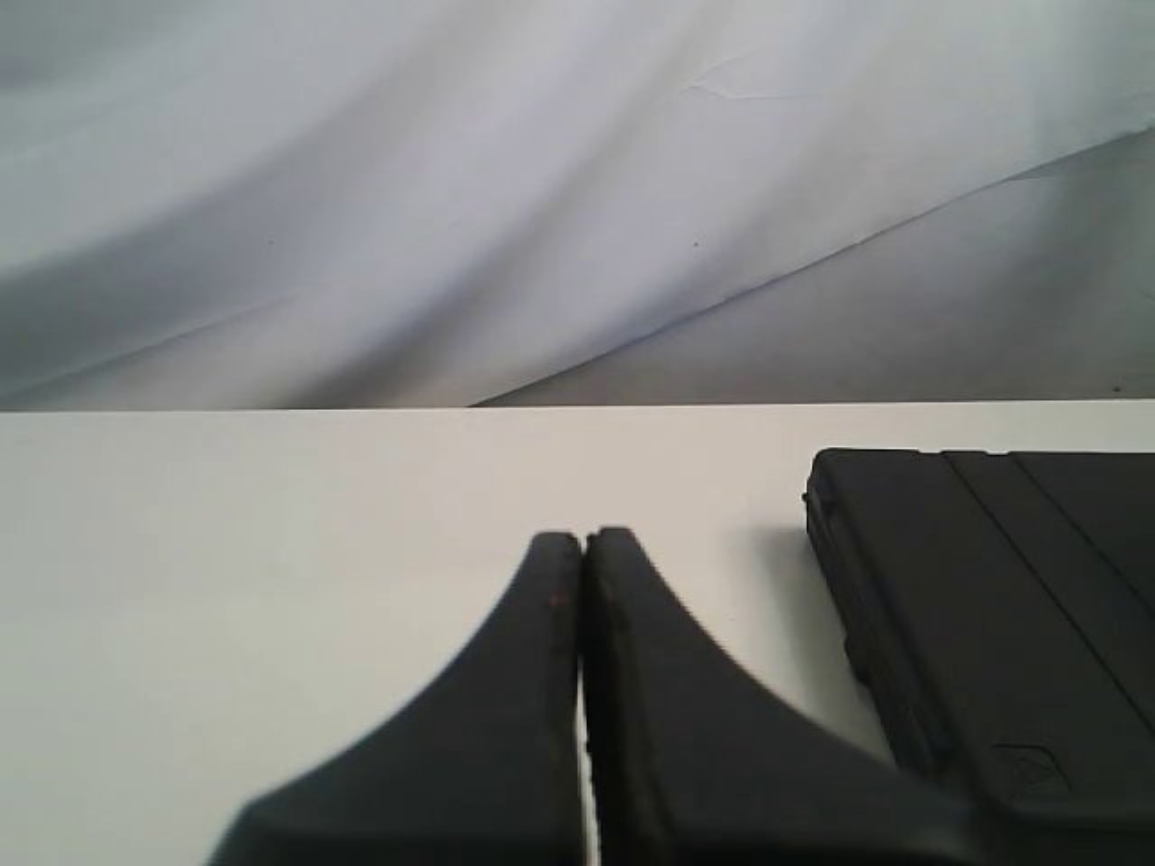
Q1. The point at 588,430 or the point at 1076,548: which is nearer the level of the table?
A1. the point at 588,430

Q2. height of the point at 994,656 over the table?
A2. 5.6 centimeters

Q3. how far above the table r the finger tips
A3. 21.5 centimeters

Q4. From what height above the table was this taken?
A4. 29.1 centimeters

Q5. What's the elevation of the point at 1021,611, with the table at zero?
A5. 5.6 centimeters

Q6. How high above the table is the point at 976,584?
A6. 5.5 centimeters

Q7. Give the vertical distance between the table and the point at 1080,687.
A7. 5.6 centimeters

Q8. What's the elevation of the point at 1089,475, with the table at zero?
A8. 5.5 centimeters

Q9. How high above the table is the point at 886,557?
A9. 5.5 centimeters

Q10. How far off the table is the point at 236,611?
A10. 0.0 centimeters

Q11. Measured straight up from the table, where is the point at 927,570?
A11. 5.6 centimeters

